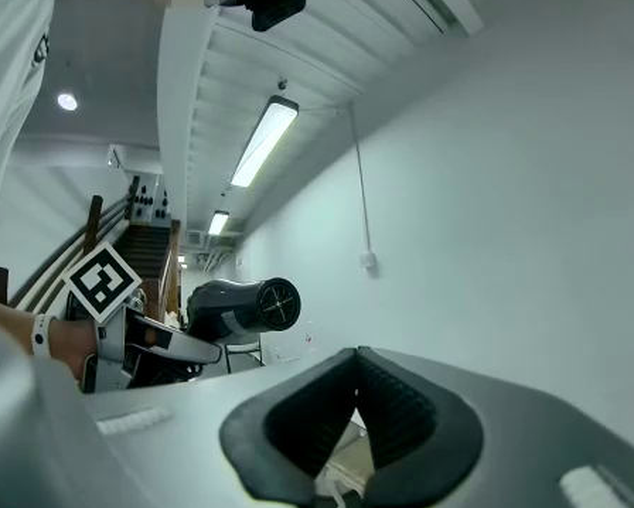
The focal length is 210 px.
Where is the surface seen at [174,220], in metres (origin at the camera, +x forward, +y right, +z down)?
(3.264, -2.333, -0.518)

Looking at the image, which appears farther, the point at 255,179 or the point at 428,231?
the point at 255,179

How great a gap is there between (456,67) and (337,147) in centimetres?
103.7

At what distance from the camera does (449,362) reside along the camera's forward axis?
78.8cm

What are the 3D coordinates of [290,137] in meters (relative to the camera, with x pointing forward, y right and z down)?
(1.931, -0.282, -1.115)

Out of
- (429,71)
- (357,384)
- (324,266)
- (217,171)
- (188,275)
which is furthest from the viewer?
(188,275)

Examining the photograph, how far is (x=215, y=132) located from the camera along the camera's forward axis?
1.77m

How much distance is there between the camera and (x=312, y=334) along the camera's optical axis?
1.81 m

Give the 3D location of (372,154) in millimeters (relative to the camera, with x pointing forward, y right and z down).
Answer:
(1254, 344, -638)

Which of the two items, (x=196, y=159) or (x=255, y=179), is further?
(x=255, y=179)

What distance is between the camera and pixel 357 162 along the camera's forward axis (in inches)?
54.52

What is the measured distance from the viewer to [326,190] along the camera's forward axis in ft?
5.60

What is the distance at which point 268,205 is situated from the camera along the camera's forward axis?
2.99 meters

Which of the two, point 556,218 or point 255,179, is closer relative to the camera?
point 556,218

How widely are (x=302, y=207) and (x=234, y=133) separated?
0.96 m

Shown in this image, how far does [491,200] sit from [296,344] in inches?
78.76

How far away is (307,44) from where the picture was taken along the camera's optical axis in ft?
3.27

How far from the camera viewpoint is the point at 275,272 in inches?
101.79

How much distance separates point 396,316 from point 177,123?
1949 millimetres

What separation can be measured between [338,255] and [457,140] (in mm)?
1034

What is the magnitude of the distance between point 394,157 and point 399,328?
0.96 metres

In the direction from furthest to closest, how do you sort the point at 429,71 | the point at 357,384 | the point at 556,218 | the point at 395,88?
the point at 395,88 > the point at 429,71 > the point at 556,218 > the point at 357,384

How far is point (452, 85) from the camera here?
76.1 centimetres
